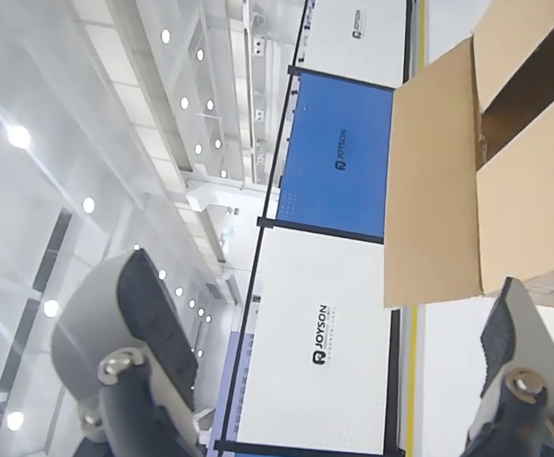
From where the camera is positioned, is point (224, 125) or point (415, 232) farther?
point (224, 125)

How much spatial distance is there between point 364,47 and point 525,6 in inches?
130.12

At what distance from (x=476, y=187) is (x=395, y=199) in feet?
0.337

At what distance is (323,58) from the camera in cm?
314.8

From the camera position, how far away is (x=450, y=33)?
2.502m

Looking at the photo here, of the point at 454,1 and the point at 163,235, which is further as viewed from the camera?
the point at 163,235

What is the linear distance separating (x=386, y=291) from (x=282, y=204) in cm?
232.9

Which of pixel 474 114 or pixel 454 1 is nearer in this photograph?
pixel 474 114

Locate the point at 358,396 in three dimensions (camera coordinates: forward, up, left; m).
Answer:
(2.209, -1.128, -0.543)

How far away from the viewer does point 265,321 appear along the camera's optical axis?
93.73 inches

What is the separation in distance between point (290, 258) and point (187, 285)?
6.144 meters

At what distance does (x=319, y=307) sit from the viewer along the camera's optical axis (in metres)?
2.423

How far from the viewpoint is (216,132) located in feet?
30.468

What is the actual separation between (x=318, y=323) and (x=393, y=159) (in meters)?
2.089

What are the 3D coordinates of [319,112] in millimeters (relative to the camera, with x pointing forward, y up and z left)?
(2965, 958, -354)

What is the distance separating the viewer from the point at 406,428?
204.9 cm

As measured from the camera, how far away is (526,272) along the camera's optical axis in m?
0.227

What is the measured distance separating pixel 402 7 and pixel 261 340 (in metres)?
3.341

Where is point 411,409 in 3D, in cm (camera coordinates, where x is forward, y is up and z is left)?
(203.4, -115.0, -84.5)

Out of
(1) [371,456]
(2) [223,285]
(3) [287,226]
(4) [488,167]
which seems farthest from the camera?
(2) [223,285]

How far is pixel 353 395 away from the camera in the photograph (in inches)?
86.92

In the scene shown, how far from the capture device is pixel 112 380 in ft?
0.244

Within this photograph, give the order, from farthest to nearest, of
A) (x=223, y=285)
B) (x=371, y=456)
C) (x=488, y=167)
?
(x=223, y=285) > (x=371, y=456) > (x=488, y=167)
